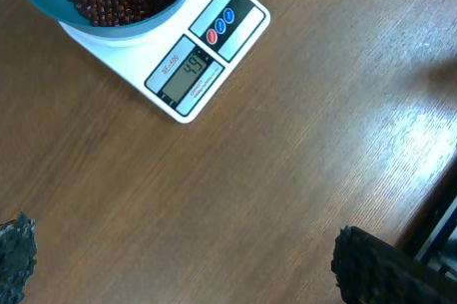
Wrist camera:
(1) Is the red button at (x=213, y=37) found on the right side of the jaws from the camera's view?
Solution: Yes
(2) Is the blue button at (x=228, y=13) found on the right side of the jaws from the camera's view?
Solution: Yes
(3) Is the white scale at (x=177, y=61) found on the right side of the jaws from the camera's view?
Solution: No
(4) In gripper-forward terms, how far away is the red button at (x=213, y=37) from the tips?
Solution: Approx. 27.2 cm.
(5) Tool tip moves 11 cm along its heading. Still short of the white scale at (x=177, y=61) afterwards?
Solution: Yes
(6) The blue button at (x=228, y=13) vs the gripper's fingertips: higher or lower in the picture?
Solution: Higher.
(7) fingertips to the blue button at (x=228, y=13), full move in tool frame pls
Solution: 4.0 cm right, then 3.0 cm up, then 28.5 cm forward.
